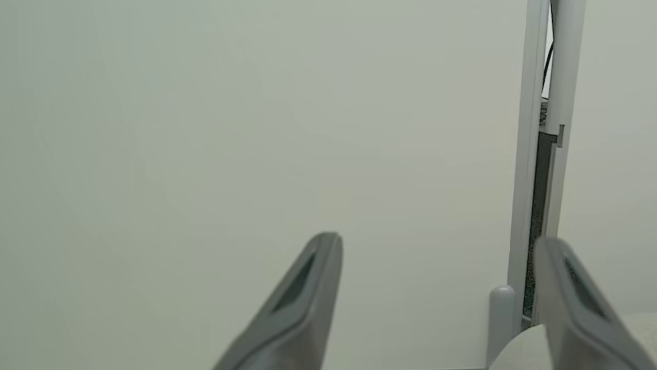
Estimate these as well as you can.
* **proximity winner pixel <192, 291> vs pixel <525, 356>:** pixel <525, 356>
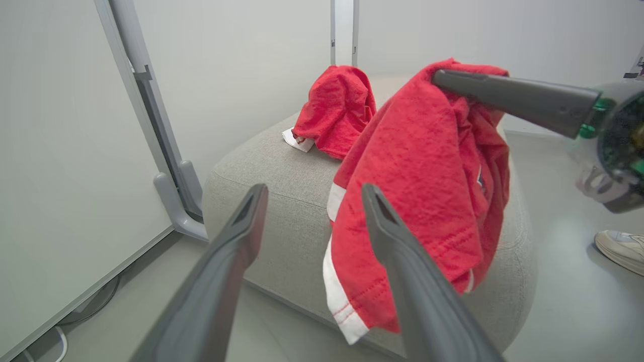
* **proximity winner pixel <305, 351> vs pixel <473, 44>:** pixel <305, 351>
